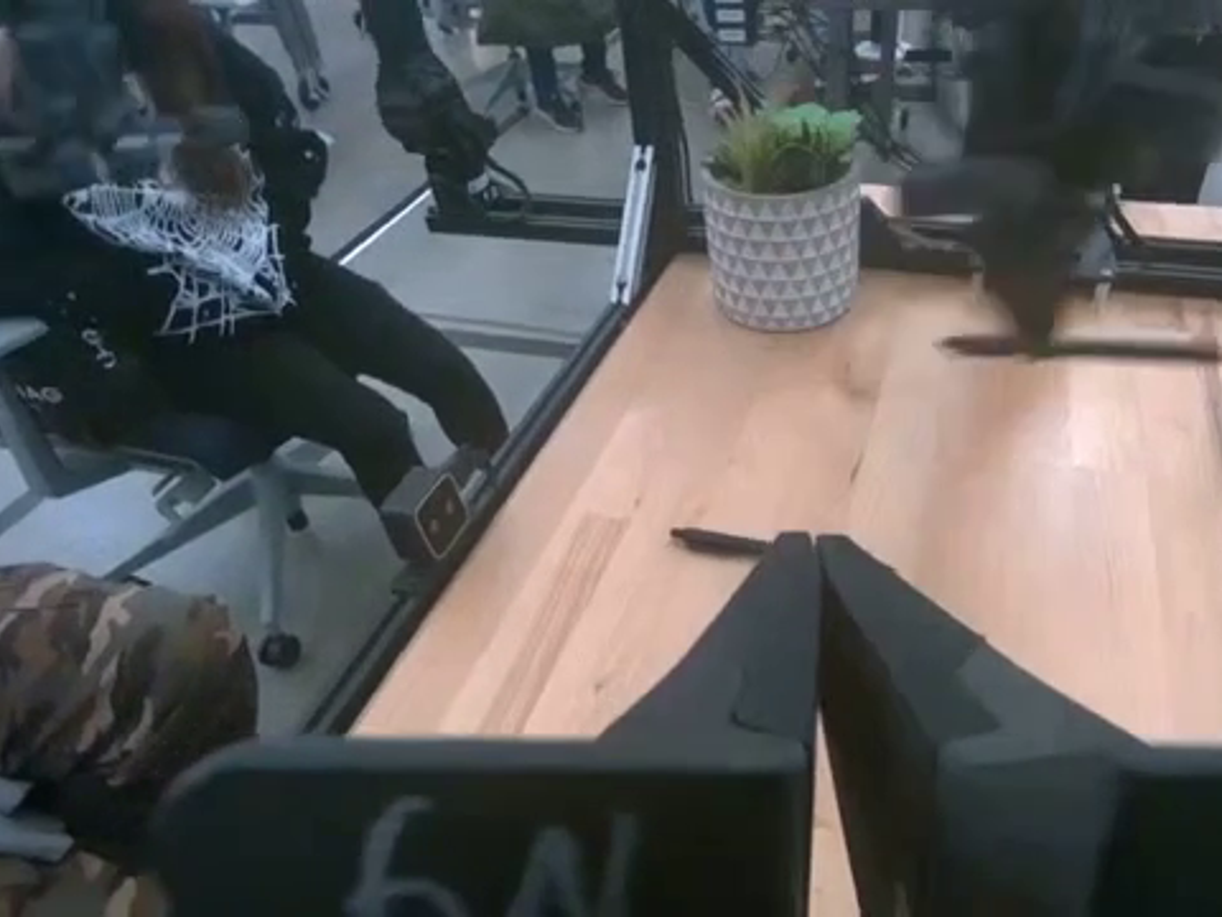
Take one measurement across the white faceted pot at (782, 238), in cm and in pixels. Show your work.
Real size ≈ 12.4 cm
Edges: (709, 252), (857, 250)
Size in the image = √((857 - 709)² + (252 - 250)²) = 148 px
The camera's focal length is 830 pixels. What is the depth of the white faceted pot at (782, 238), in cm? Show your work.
Distance = focal length · real size / size in the image = 830 · 12.4 / 148 = 69.5 cm
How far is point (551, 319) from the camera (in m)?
2.41
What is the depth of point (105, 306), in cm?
107.0
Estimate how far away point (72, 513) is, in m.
1.86
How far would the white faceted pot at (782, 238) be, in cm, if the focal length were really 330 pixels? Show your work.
Distance = focal length · real size / size in the image = 330 · 12.4 / 148 = 27.6 cm
